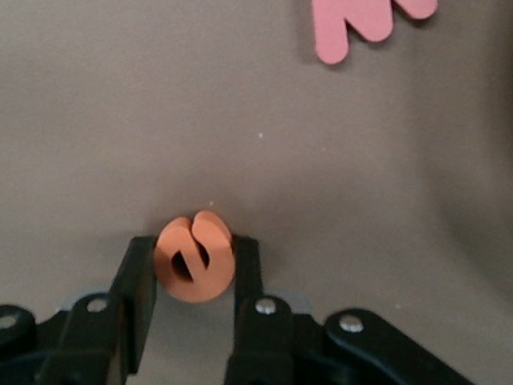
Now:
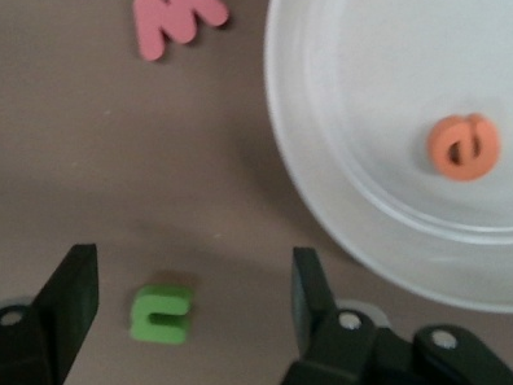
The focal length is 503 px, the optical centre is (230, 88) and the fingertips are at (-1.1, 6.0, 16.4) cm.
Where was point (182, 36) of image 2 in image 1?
[374, 32]
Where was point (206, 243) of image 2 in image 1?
[381, 311]
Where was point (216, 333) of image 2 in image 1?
out of view
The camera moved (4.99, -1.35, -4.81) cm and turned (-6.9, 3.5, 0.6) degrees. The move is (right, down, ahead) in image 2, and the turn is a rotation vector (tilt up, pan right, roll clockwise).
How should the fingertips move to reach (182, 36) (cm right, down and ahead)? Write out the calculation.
Match in image 1: (374, 32)
Lens distortion: small
Corrected for the turn = (374, 32) rotated by (6.9, -3.5, -0.6) degrees = (343, -30)
Disparity in x = 343 - 182 = 161 px
Pixels from centre = 343 - 230 = 113 px
Depth = (focal length * move right - pixels from centre * move ahead) / disparity = (503 * 4.99 - 113 * (-4.81)) / 161 = (2509.97 - (-543.53)) / 161 = 3053.5 / 161 = 19.0 cm
Right of the camera = (x - centre x) * depth / focal length = (182 - 230) * 19.0 / 503 = -1.8 cm
Down from the camera = (y - centre y) * depth / focal length = (36 - 88) * 19.0 / 503 = -2.0 cm
From the fingertips = (right, down, depth) - fingertips = (-1.8, -2.0, 19.0) - (-1.1, 6.0, 16.4) = (-0.7, -8.0, 2.6) cm
Between the fingers? no
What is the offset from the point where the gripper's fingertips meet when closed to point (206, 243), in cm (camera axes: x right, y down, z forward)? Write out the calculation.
Match in image 1: (381, 311)
Lens distortion: small
Corrected for the turn = (381, 311) rotated by (6.9, -3.5, -0.6) degrees = (344, 238)
Disparity in x = 344 - 206 = 138 px
Pixels from centre = 344 - 230 = 114 px
Depth = (focal length * move right - pixels from centre * move ahead) / disparity = (503 * 4.99 - 114 * (-4.81)) / 138 = (2509.97 - (-548.34)) / 138 = 3058.31 / 138 = 22.2 cm
Right of the camera = (x - centre x) * depth / focal length = (206 - 230) * 22.2 / 503 = -1.1 cm
Down from the camera = (y - centre y) * depth / focal length = (243 - 88) * 22.2 / 503 = 6.8 cm
From the fingertips = (right, down, depth) - fingertips = (-1.1, 6.8, 22.2) - (-1.1, 6.0, 16.4) = (0.0, 0.8, 5.8) cm
Between the fingers? no
